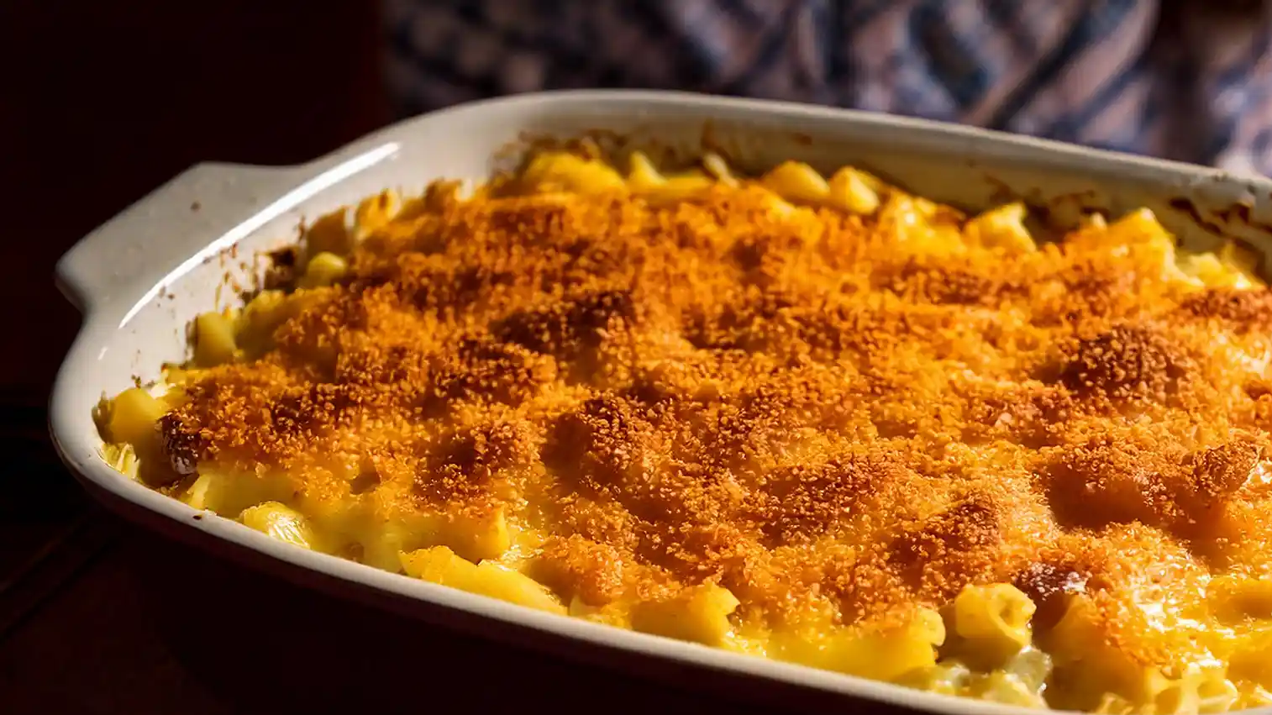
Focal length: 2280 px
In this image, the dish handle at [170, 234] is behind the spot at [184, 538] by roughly 3.5 inches.
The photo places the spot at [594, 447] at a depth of 19.5 inches.
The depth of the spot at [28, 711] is 19.7 inches.
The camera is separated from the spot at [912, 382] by 20.2 inches.
